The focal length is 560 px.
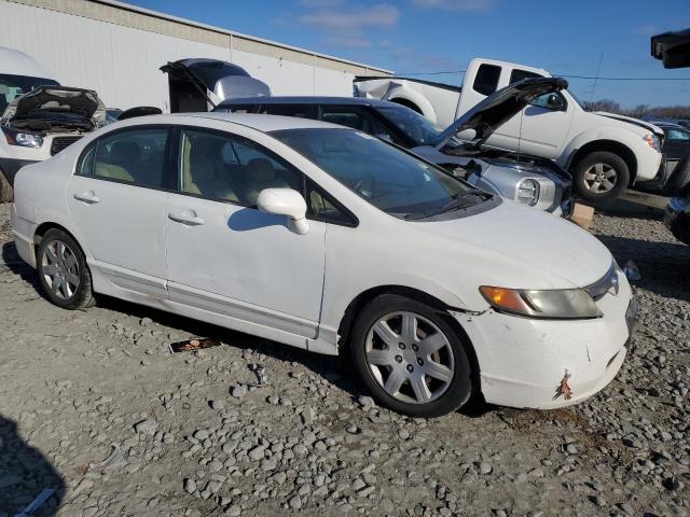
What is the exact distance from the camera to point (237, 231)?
130 inches

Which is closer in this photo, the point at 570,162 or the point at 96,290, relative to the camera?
the point at 96,290

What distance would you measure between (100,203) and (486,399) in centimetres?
285

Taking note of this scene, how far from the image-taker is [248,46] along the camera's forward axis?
2753 centimetres

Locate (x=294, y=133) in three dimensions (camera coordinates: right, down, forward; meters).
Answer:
(-0.32, -0.80, 3.57)

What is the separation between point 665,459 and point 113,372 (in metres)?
3.08

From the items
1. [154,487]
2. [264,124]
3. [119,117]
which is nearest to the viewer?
[154,487]

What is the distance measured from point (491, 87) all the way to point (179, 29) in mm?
17004

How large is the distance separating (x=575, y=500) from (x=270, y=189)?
2114 mm

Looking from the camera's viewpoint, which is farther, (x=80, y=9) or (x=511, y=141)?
(x=80, y=9)

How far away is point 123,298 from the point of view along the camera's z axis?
398 cm

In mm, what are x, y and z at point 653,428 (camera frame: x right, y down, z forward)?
(1655, 910, 3002)

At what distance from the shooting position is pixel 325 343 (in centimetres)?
318

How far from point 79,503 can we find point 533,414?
228 cm

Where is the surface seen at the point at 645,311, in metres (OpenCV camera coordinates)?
(2.55, 0.45, 4.75)

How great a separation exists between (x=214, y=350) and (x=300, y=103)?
4.55 metres

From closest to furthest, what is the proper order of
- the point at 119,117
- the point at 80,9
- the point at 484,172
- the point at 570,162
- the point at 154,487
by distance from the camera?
1. the point at 154,487
2. the point at 484,172
3. the point at 570,162
4. the point at 119,117
5. the point at 80,9

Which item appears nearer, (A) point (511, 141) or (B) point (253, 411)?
(B) point (253, 411)

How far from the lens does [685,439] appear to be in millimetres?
2902

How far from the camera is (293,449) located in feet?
9.02

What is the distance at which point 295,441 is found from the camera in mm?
2812

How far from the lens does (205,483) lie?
2500 mm

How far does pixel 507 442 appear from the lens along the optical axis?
112 inches
